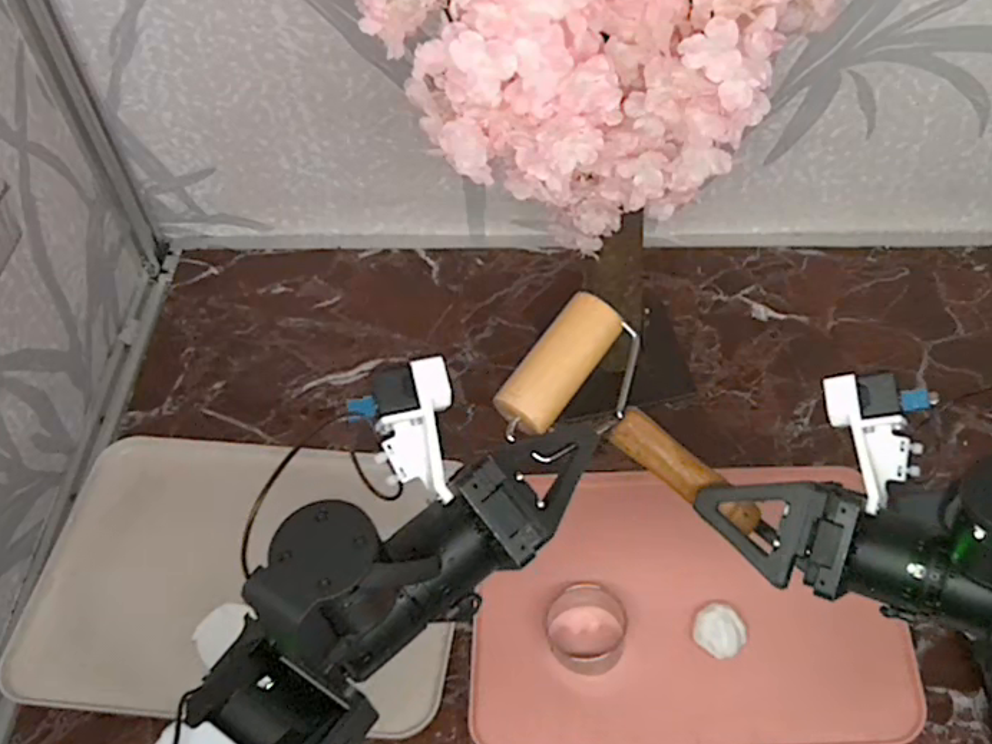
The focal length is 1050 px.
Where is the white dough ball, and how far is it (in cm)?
(718, 631), 89.9 cm
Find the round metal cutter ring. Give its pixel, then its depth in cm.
(585, 621), 93.7 cm
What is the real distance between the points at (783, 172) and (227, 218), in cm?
65.1
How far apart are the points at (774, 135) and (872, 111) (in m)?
0.11
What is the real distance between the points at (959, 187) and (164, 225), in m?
0.93
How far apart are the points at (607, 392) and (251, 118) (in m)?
0.48
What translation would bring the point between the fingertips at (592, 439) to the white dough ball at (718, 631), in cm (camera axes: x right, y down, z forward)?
10.5, 18.5, 20.8
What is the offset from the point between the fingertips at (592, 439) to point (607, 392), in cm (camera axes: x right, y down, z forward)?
1.0, -0.9, 40.2
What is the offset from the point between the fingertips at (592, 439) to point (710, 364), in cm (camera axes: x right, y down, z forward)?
11.9, -3.6, 43.0
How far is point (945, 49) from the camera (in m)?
1.08
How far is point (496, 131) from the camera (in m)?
0.70
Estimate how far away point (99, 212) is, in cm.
117.7
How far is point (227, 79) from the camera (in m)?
1.10
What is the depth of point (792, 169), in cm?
120.8
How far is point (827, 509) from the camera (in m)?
0.65
